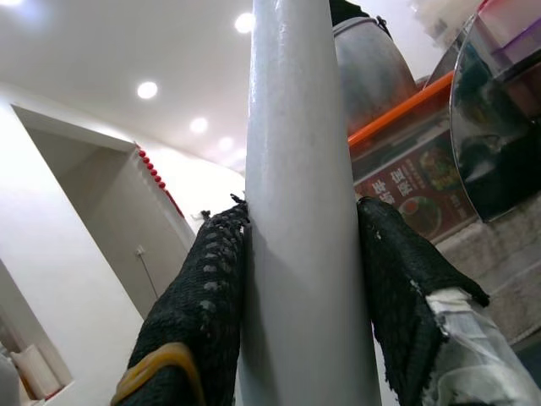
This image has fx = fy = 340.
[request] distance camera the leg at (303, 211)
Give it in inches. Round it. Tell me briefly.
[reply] I'd estimate 3 inches.
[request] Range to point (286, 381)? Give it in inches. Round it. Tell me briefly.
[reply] 3 inches or so.
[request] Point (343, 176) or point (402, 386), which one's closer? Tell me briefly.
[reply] Point (402, 386).
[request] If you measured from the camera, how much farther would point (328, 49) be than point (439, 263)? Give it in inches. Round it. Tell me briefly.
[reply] Just about 2 inches.
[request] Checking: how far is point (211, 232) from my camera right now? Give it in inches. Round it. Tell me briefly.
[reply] Depth: 3 inches.
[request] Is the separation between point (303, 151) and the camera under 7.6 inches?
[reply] Yes.
